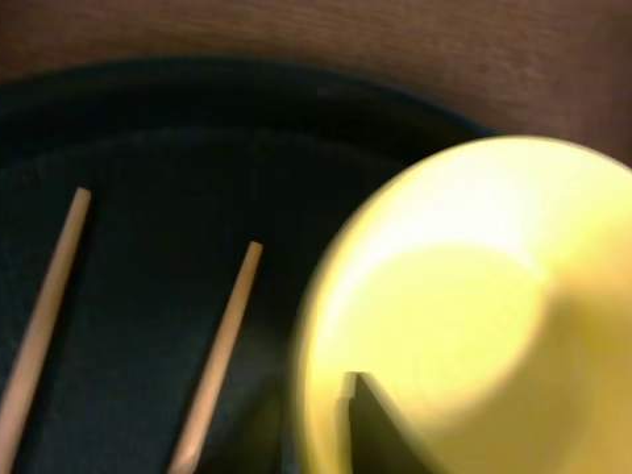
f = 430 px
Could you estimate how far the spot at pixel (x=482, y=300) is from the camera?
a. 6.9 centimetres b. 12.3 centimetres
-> b. 12.3 centimetres
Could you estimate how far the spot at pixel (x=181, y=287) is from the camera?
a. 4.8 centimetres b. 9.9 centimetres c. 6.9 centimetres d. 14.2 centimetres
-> d. 14.2 centimetres
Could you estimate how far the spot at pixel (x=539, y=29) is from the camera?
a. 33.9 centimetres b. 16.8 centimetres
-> b. 16.8 centimetres
